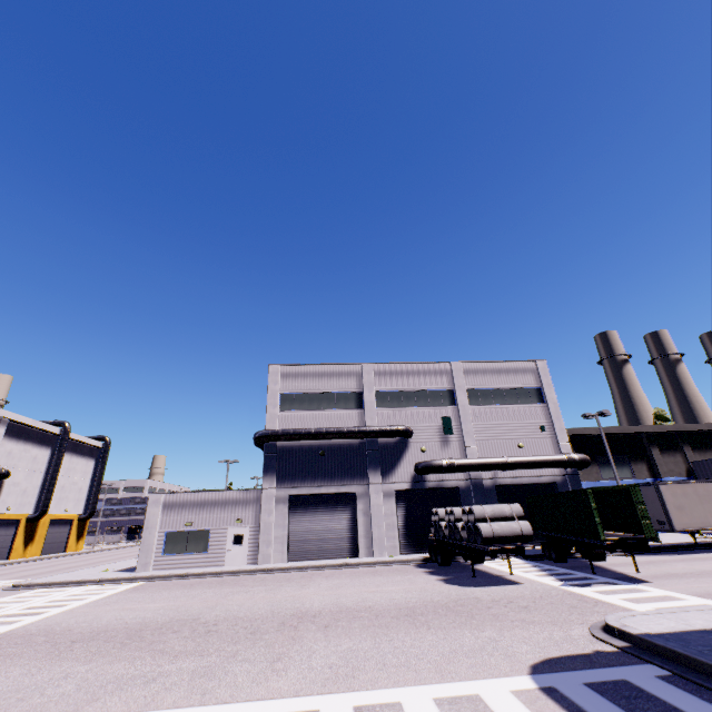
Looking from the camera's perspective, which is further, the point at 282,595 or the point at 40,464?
the point at 40,464

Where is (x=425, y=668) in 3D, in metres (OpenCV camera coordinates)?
(1.46, 6.55, 7.48)

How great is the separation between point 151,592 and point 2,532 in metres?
39.8

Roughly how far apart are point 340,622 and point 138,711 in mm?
6126

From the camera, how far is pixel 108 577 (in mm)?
21672

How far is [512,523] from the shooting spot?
15.9 metres

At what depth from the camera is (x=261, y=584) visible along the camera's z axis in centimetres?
1838

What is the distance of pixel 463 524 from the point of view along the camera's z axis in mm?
17516

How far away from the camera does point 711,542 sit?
76.7 ft

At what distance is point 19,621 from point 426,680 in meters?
15.8

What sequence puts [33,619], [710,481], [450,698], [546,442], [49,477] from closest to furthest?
1. [450,698]
2. [33,619]
3. [710,481]
4. [546,442]
5. [49,477]

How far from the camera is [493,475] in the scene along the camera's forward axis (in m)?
28.3

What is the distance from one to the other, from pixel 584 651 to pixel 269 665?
7.03 metres

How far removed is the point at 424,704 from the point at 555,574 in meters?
14.3

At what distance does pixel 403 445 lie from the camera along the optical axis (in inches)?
1132

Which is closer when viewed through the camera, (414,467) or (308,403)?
(414,467)

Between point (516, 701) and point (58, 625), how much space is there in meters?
15.0

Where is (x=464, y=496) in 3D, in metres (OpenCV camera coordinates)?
(8.37, 10.86, 27.47)

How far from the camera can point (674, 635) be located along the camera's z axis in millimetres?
7754

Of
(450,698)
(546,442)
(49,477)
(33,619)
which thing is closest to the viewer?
(450,698)

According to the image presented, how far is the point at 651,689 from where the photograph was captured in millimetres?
6160

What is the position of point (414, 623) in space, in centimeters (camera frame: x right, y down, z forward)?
(173, 791, 1053)

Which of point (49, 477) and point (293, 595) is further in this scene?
point (49, 477)
